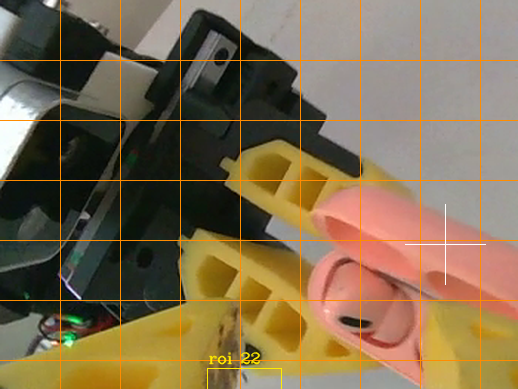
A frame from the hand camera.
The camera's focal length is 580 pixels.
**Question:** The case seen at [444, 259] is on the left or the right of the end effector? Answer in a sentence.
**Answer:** Aligning the TCP with the case seen at [444, 259] requires a shift to the right.

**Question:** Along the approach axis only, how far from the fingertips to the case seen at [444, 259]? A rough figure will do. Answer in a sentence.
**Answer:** Projected onto the approach axis, the distance from the fingertips to the case seen at [444, 259] comes to 2 cm.

